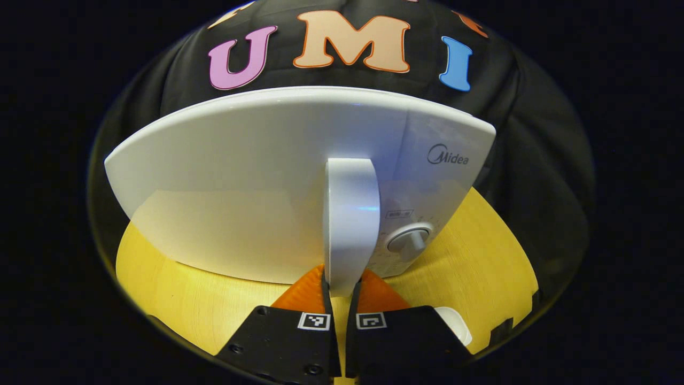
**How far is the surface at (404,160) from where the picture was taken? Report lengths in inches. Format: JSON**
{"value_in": 3.4}

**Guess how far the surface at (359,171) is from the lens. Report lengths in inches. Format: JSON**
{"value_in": 3.1}

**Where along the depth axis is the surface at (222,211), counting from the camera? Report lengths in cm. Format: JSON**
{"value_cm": 10.0}

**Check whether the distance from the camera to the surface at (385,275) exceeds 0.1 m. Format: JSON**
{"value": true}

